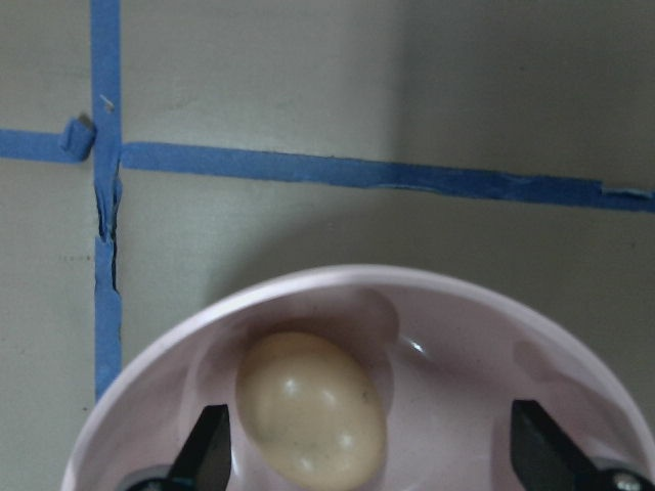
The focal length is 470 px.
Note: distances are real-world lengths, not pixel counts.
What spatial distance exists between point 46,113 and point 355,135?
10.7cm

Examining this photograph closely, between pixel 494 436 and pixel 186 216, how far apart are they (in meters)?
0.14

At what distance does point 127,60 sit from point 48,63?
2.7 centimetres

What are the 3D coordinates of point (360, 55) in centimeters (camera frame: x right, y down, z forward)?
(1.0, -6.4, 15.9)

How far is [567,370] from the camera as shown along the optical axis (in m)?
0.16

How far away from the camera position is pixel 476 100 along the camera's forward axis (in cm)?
16.3

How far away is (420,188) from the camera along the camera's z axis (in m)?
0.17

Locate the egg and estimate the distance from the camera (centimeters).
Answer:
(310, 408), 15.2 centimeters

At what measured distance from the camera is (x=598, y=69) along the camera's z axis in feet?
0.53

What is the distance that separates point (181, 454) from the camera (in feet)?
0.39

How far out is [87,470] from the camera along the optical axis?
12.1cm

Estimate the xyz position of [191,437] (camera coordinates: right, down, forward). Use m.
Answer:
(-0.037, 0.051, 0.126)

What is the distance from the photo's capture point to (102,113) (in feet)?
0.53

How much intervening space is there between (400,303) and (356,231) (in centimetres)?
3.0

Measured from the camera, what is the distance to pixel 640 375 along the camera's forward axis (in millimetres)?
184
